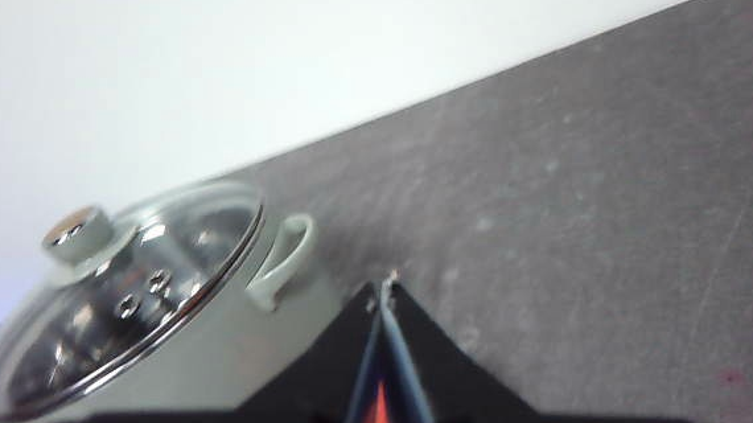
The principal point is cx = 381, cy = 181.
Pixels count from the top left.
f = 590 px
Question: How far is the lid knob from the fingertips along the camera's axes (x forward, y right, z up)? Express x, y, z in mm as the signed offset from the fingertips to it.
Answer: (270, -202, -9)

